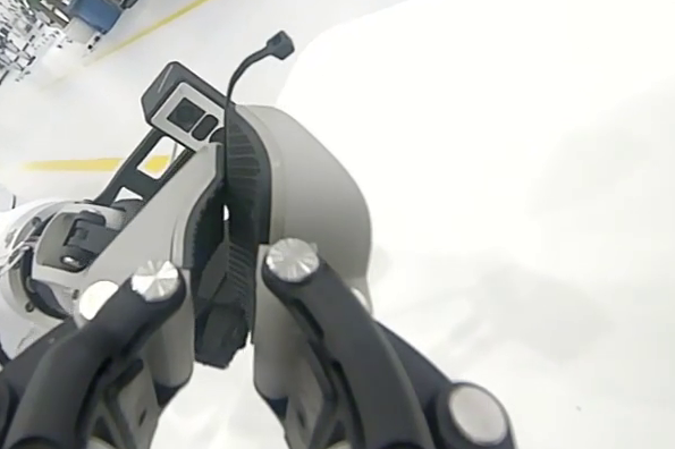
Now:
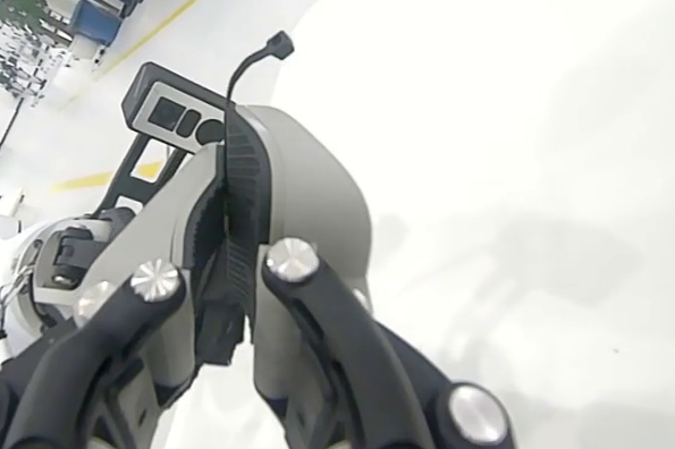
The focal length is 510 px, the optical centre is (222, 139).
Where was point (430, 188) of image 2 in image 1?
[418, 226]
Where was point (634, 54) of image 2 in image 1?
[631, 131]
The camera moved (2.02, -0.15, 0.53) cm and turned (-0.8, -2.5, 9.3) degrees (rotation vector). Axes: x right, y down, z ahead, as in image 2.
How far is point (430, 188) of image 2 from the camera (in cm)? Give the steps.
Match in image 1: (418, 226)
Lens distortion: small
With the camera's turn undone = (418, 226) rotated by (0.8, 2.5, -9.3) degrees = (455, 185)
Shift in x = 455 − 430 = 25 px
Pixels from centre = 455 − 222 = 233 px
Depth = (focal length × move right − pixels from centre × move ahead) ÷ shift = (510 × 2.02 − 233 × 0.53) ÷ 25 = (1030.2 − 123.49) ÷ 25 = 906.71 ÷ 25 = 36.3 cm
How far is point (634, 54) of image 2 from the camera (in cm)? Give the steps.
Match in image 1: (631, 131)
Lens distortion: small
With the camera's turn undone = (631, 131) rotated by (0.8, 2.5, -9.3) degrees = (662, 53)
Shift in x = 662 − 634 = 28 px
Pixels from centre = 662 − 222 = 440 px
Depth = (focal length × move right − pixels from centre × move ahead) ÷ shift = (510 × 2.02 − 440 × 0.53) ÷ 28 = (1030.2 − 233.2) ÷ 28 = 797 ÷ 28 = 28.5 cm
